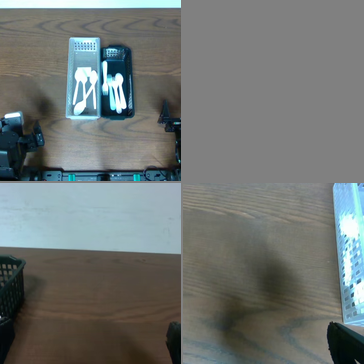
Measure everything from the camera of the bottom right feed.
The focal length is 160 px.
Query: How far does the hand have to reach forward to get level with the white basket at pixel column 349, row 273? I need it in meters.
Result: 0.154 m
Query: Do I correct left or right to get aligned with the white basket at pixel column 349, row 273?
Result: right
